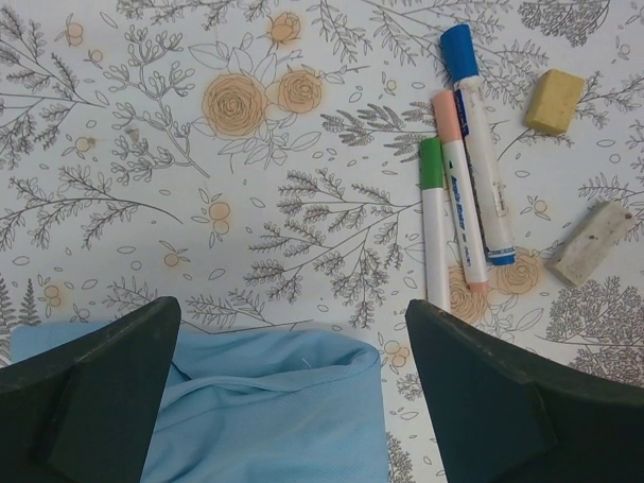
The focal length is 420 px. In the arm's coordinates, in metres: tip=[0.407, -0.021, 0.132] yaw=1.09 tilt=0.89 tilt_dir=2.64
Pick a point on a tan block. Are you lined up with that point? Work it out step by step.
Tan block: at (560, 89)
Going straight down, the gripper lands at: (290, 290)
Error right in the picture ≈ 0.159 m
Error up in the picture ≈ 0.119 m
Picture right, in the arm's axes = (cos(yaw), sin(yaw)) = (cos(1.09), sin(1.09)) = (0.462, 0.887)
Picture up, in the arm's axes = (-sin(yaw), cos(yaw)) = (-0.887, 0.462)
Move = error right * picture right + error up * picture up = 0.159 * (0.462, 0.887) + 0.119 * (-0.887, 0.462) = (-0.032, 0.196) m
New position = tip + move = (0.407, -0.021) + (-0.032, 0.196) = (0.375, 0.175) m
Length of the move = sqrt((-0.032)^2 + 0.196^2) = 0.199 m
Lined up (within 0.02 m)? 0.199 >= 0.02, so no
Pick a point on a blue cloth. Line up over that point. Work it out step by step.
Blue cloth: at (270, 424)
Going straight down, the gripper lands at: (290, 290)
Error right in the picture ≈ -0.011 m
Error up in the picture ≈ -0.071 m
Picture right, in the arm's axes = (cos(yaw), sin(yaw)) = (cos(1.09), sin(1.09)) = (0.462, 0.887)
Picture up, in the arm's axes = (-sin(yaw), cos(yaw)) = (-0.887, 0.462)
Move = error right * picture right + error up * picture up = -0.011 * (0.462, 0.887) + (-0.071) * (-0.887, 0.462) = (0.058, -0.043) m
New position = tip + move = (0.407, -0.021) + (0.058, -0.043) = (0.465, -0.064) m
Length of the move = sqrt(0.058^2 + (-0.043)^2) = 0.072 m
Already lined up (within 0.02 m)? 0.072 >= 0.02, so no
